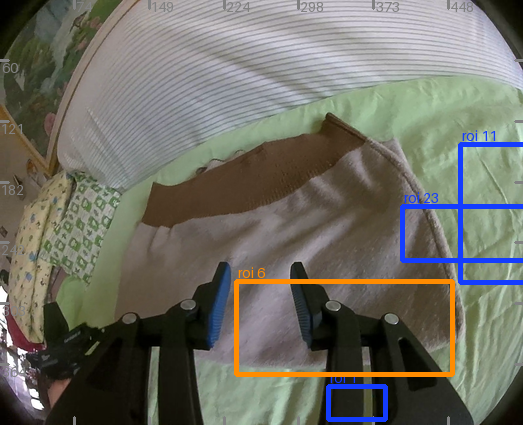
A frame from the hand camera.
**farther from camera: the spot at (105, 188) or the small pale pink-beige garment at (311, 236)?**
spot at (105, 188)

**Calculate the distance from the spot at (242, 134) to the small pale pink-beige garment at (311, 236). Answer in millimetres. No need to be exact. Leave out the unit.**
228

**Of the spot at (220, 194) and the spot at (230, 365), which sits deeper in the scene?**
spot at (220, 194)

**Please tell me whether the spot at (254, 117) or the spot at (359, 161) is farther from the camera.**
spot at (254, 117)

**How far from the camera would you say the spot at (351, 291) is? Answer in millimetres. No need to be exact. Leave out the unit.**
149

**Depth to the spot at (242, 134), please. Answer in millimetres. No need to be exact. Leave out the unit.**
334

